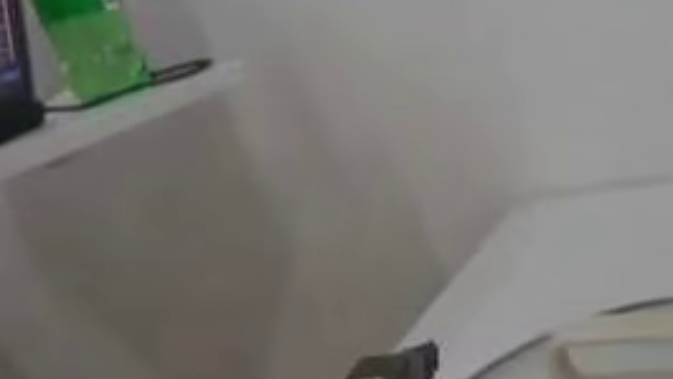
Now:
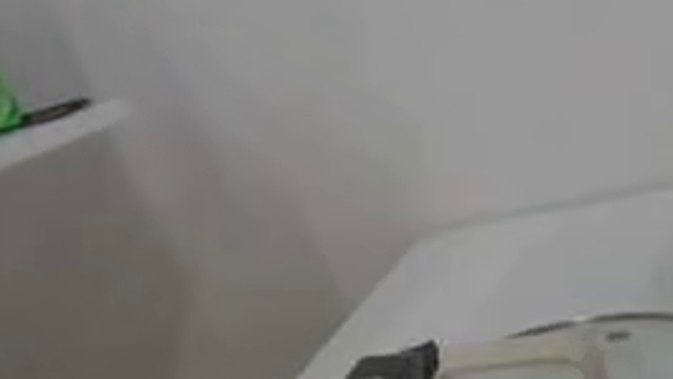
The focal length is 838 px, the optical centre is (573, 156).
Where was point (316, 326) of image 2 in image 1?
[412, 286]
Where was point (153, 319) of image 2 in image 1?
[258, 270]
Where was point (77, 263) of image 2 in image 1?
[189, 214]
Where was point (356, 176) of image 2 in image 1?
[457, 143]
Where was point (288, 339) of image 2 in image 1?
[384, 297]
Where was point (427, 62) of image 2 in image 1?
[532, 32]
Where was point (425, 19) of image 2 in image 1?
out of view
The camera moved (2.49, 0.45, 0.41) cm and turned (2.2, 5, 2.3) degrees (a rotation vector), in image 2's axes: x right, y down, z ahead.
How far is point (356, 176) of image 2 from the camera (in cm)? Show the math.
Match in image 1: (457, 143)
Lens distortion: small
Without the rotation = (457, 143) rotated by (-2.2, -5, -2.3) degrees = (382, 181)
Shift in x = 382 - 356 = 26 px
Pixels from centre = 382 - 573 = -191 px
Depth = (focal length × move right - pixels from centre × move ahead) / shift = (838 × 2.49 - (-191) × 0.41) / 26 = (2086.62 - (-78.31)) / 26 = 2164.93 / 26 = 83.3 cm
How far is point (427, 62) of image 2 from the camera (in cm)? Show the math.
Match in image 1: (532, 32)
Lens distortion: small
Without the rotation = (532, 32) rotated by (-2.2, -5, -2.3) degrees = (454, 67)
Shift in x = 454 - 427 = 27 px
Pixels from centre = 454 - 573 = -119 px
Depth = (focal length × move right - pixels from centre × move ahead) / shift = (838 × 2.49 - (-119) × 0.41) / 27 = (2086.62 - (-48.79)) / 27 = 2135.41 / 27 = 79.1 cm
